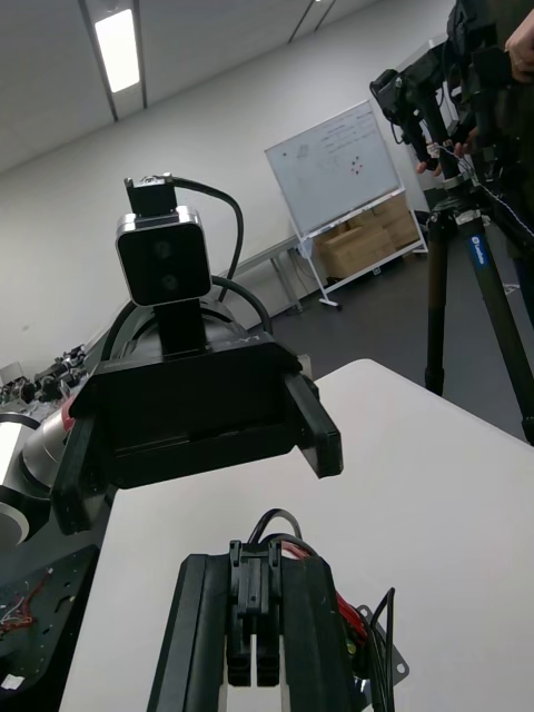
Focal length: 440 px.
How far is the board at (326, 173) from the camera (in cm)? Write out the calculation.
True size ≈ 116.5 cm
Edges: (284, 195), (385, 144)
Size in pixels = √((385 − 284)² + (195 − 144)²) = 113 px
Distance = focal length × true size / size in pixels = 440 × 116.5 / 113 = 453.6 cm
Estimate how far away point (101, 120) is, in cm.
447.9
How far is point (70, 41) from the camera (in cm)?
320.4
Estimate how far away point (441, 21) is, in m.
4.862
